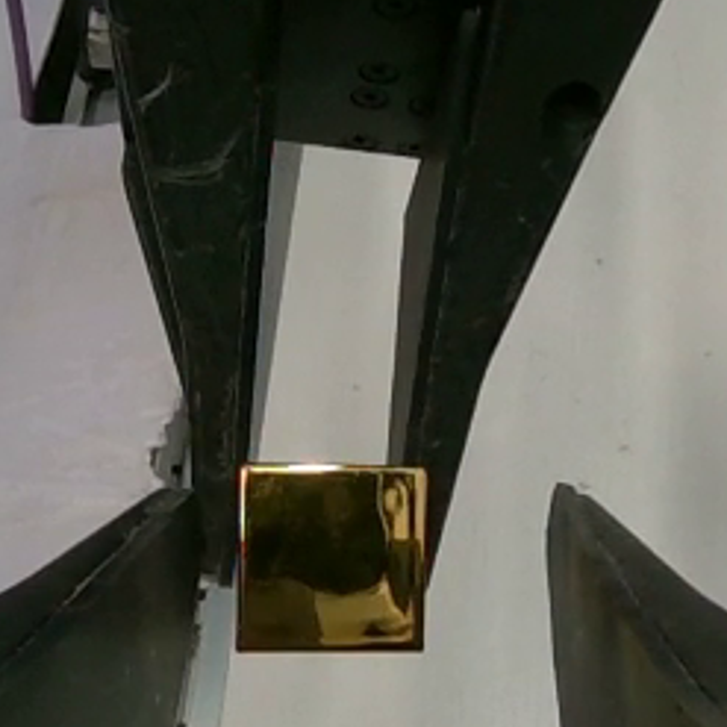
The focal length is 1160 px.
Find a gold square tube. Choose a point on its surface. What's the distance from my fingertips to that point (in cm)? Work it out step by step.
Where the fingertips would meet: at (369, 522), depth ≈ 14.9 cm
Gold square tube: at (331, 531), depth ≈ 13.9 cm
Forward = object depth - fingertip depth = 13.9 - 14.9 = -1.0 cm
Right of the fingertips ≈ -0.4 cm
Down from the fingertips ≈ 0.0 cm
Total distance = sqrt(forward^2 + right^2 + down^2) = sqrt((-1.0)^2 + (-0.4)^2 + 0.0^2) = 1.1 cm
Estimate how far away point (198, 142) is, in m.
0.144
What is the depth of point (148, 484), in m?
0.432
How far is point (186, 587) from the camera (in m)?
0.142
